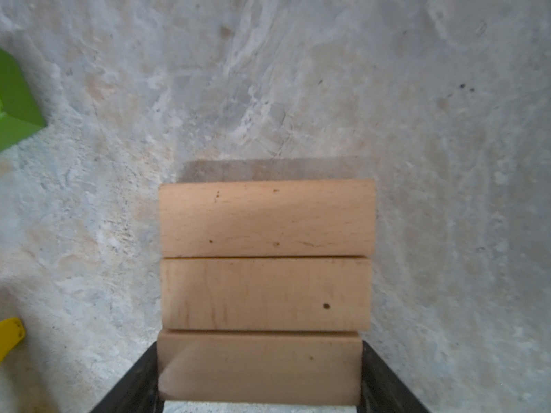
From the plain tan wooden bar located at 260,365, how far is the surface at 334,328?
Roughly 28 mm

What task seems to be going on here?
Gripping and arranging wooden blocks

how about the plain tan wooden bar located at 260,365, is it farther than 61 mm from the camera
Yes

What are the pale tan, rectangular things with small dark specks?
Wooden blocks

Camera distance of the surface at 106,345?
Roughly 94 mm

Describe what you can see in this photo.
Three tan wooden blocks sit side by side in front of a dark gripper, above a mottled grey surface. Part of a green object shows at the upper left edge, and part of a yellow object shows lower down on the left.

